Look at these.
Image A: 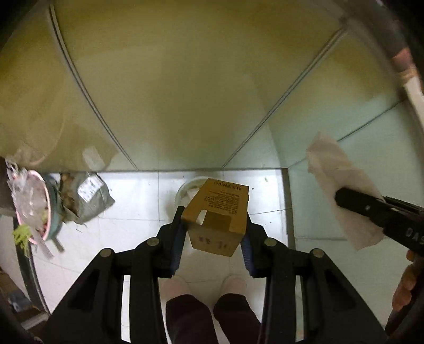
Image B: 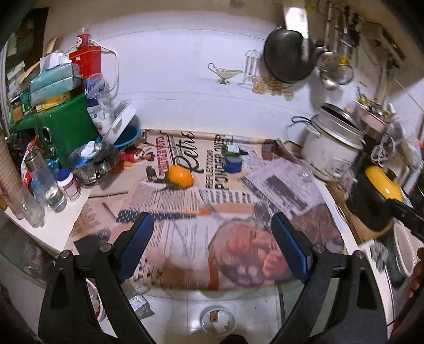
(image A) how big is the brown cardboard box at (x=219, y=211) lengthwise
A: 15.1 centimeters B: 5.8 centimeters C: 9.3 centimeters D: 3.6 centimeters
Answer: B
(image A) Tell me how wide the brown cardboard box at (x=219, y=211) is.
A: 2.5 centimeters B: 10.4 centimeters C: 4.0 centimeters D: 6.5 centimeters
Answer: C
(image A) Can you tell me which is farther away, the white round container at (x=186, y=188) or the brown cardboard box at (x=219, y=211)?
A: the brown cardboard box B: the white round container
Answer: B
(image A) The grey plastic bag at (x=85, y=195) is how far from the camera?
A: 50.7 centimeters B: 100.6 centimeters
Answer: A
